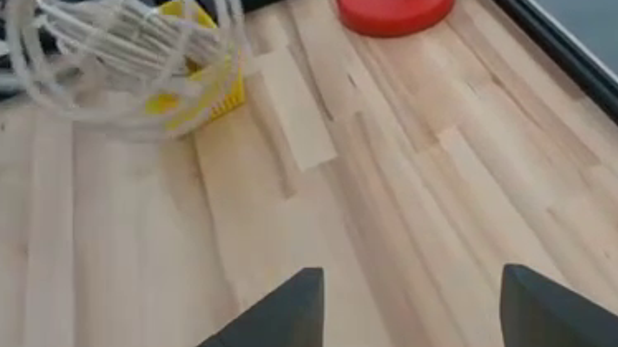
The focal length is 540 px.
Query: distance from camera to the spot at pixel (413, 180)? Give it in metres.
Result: 0.495
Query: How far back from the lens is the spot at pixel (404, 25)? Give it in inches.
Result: 24.6
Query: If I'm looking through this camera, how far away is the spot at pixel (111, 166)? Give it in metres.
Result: 0.605
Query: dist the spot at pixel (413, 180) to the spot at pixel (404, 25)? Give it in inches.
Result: 8.7
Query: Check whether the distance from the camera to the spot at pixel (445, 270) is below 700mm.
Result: Yes.
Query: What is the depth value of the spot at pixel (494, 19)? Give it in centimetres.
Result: 61.8
